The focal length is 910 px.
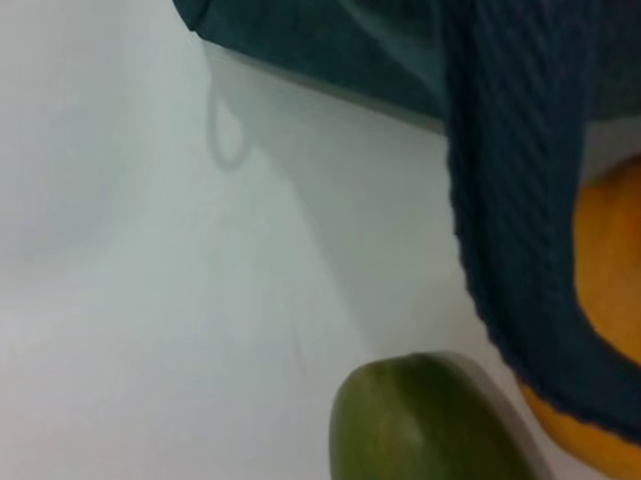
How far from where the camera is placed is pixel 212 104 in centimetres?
23.4

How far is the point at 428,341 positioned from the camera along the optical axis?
8.49 inches

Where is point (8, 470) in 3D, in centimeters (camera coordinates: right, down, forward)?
(-7.4, 5.5, 21.7)

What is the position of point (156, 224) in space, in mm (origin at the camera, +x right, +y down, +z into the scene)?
(-41, -4, 228)

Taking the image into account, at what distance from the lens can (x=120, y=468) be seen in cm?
21.5

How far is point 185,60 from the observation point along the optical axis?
9.34 inches

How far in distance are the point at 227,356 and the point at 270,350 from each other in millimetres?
11

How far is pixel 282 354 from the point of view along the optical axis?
21.8 centimetres

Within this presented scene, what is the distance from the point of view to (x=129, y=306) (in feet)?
0.734

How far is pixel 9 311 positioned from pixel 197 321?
0.160ft

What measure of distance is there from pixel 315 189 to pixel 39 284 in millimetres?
74

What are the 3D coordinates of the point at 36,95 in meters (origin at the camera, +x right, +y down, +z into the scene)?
(-0.076, -0.039, 0.242)

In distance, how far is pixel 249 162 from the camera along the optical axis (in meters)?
0.228

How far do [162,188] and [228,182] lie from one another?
0.017m

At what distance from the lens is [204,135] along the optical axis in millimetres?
232

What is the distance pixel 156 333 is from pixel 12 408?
1.55 inches

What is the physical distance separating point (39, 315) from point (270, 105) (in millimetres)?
79

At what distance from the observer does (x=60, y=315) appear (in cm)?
22.5
